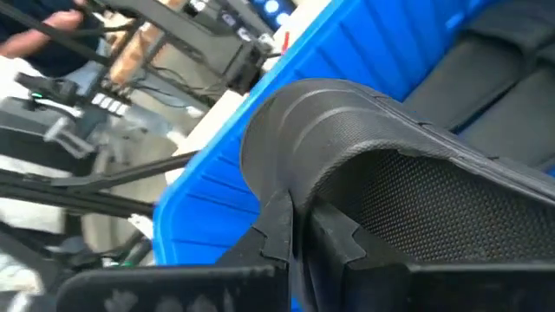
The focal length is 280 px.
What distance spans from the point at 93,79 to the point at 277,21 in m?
1.12

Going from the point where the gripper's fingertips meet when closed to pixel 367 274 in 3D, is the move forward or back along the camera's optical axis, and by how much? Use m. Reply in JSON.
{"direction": "back", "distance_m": 0.057}

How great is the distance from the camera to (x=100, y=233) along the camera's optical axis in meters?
2.57

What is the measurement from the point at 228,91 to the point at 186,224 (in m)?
0.43

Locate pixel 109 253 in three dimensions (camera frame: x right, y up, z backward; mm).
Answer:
(-420, -253, -707)

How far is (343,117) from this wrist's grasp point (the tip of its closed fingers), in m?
0.04

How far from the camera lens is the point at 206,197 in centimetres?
35.1

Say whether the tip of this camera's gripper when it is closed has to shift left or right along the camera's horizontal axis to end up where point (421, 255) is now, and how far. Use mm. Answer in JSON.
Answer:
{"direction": "right", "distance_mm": 57}

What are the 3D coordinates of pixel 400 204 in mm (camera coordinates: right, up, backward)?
(62, -26, -140)

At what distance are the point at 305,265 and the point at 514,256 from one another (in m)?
0.09

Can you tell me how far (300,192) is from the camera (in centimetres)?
9.5

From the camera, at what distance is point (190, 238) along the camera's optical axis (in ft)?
1.10

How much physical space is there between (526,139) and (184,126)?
1.87 meters

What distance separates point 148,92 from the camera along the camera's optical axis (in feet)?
5.27

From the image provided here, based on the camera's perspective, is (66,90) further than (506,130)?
Yes

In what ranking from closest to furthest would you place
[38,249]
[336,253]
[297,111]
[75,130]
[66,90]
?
[336,253], [297,111], [38,249], [66,90], [75,130]

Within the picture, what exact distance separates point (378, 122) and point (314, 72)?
0.645 ft

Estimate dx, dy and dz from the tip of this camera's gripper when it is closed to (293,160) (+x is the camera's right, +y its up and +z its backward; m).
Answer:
(-0.004, 0.016, -0.001)

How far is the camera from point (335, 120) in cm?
11.0

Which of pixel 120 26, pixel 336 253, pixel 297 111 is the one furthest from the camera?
pixel 120 26

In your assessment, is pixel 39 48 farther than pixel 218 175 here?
Yes

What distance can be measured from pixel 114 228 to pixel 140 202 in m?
2.25

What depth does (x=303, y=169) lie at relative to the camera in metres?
0.10

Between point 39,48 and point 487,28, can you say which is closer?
point 487,28

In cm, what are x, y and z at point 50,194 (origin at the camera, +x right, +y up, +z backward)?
(-37.6, -6.9, -46.7)

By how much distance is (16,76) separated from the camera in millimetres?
1346

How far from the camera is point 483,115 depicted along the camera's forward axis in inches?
12.52
